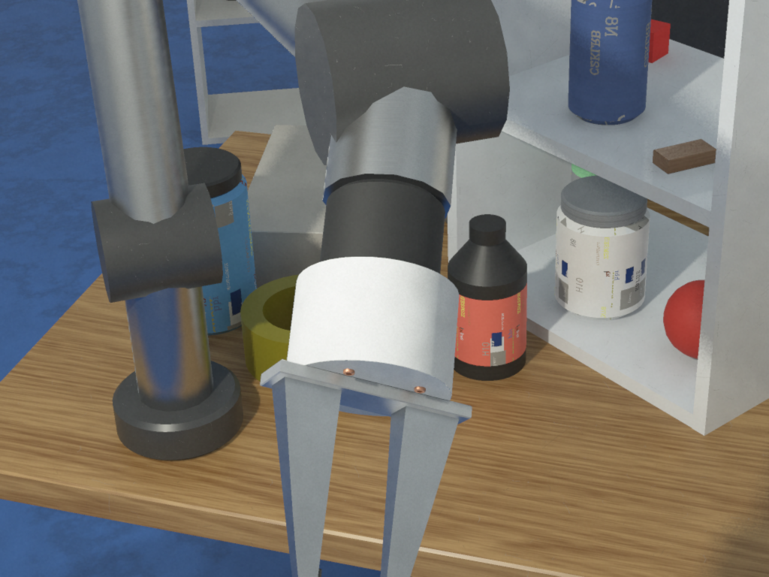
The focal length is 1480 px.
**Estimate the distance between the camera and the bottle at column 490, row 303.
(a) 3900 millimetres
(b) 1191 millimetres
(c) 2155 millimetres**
b

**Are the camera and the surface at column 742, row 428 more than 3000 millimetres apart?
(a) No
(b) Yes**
a

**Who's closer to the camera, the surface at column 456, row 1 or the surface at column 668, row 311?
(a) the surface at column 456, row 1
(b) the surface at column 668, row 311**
a

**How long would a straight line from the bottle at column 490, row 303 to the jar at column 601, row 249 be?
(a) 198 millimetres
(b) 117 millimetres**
b

